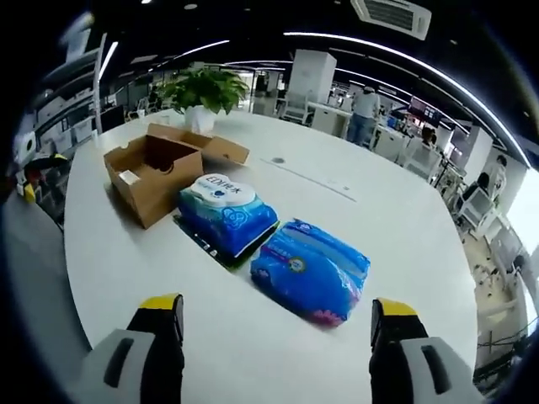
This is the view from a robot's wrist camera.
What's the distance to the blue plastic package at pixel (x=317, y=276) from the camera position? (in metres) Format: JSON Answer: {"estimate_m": 0.182}
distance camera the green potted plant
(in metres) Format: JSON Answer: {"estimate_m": 0.528}
